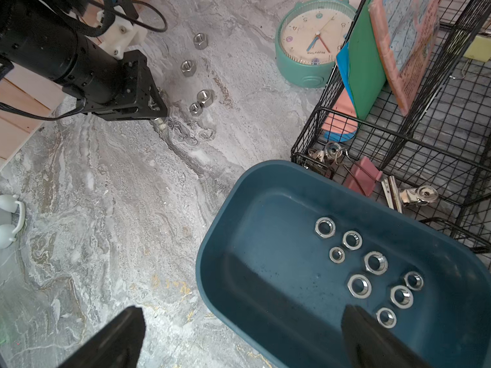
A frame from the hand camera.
Q: lateral offset of the round green clock at 312,30 from the end effector's fingertips.
10 cm to the right.
how far ahead of the gripper tips is the round green clock at 312,30 along its axis
34 cm.
